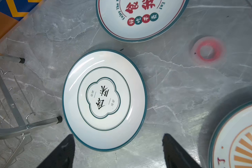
To be level with the green-rimmed plate at pixel (103, 99), the gripper must still advance 0.15m.
The sideways correction needed to align the end effector with the red-character plate at pixel (143, 4) is 0.06m to the right.
Right now, the sunburst plate at pixel (251, 143) is 0.23m from the gripper tips.
Along the tool axis, the red-character plate at pixel (143, 4) sits beyond the tool tip by 0.23m.
Compared with the jaws, the green-rimmed plate at pixel (103, 99) is off to the left.
In the end effector frame, the vertical misalignment between the approach axis and the red-character plate at pixel (143, 4) is 0.10m up.
